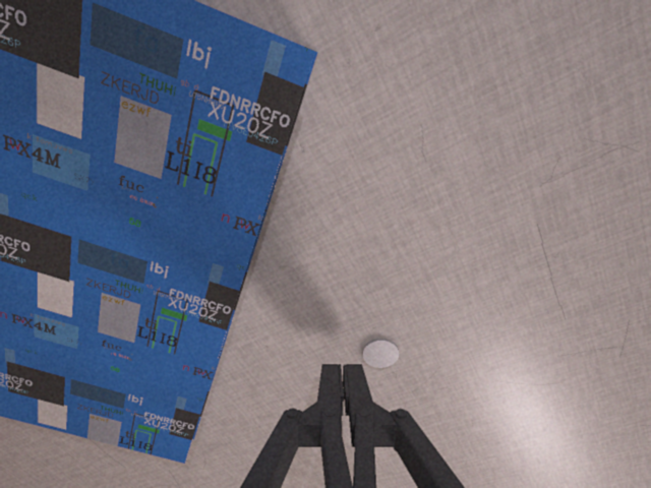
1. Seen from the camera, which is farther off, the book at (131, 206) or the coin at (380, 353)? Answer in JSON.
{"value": "coin"}
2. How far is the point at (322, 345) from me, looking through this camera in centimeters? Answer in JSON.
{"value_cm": 19.3}
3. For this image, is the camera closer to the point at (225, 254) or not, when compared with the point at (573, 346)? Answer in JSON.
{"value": true}
